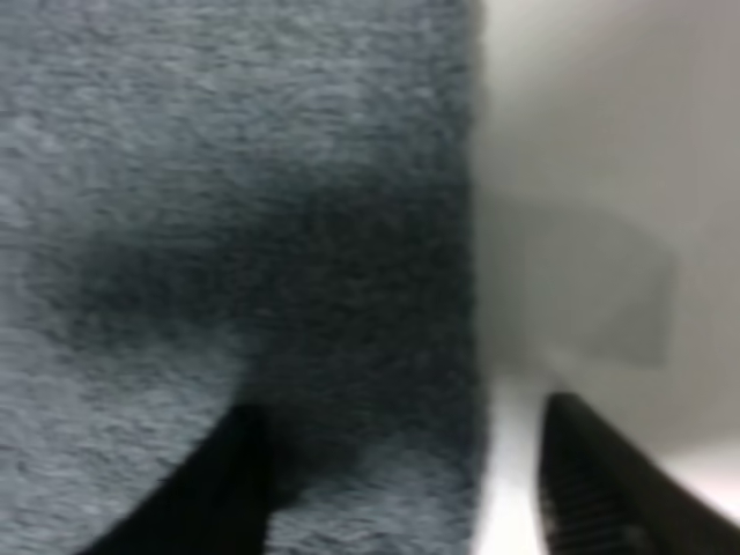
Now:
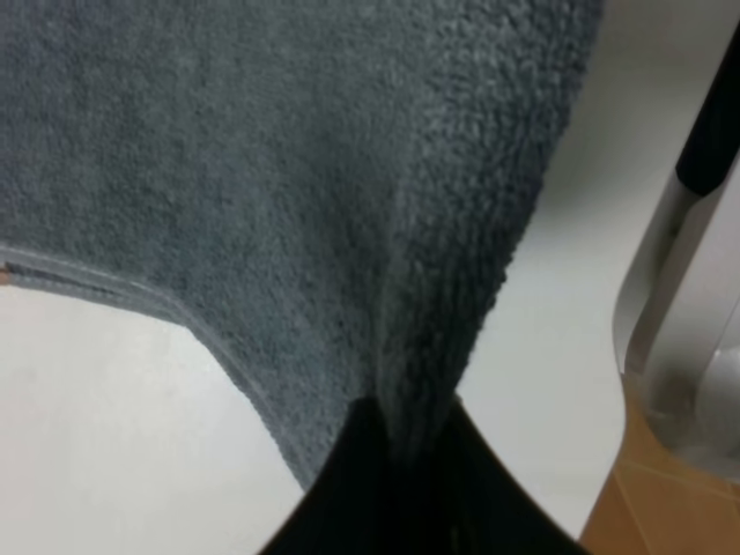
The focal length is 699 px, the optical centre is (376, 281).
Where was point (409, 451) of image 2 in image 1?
moved
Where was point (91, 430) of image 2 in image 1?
out of view
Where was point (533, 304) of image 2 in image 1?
out of view
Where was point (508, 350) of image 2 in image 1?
out of view
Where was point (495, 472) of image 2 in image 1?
on the gripper
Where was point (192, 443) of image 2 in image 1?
out of view
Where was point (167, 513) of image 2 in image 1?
out of view
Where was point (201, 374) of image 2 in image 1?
out of view
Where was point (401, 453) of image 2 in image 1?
moved
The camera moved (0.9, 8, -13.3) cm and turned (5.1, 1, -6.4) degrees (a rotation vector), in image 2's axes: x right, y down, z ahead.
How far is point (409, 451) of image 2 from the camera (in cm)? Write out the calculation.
Match in image 1: it moved, so can't triangulate
Depth ≈ 10.1 cm
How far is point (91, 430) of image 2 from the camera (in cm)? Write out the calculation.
Match in image 1: out of view, so can't triangulate
Depth ≈ 27.2 cm
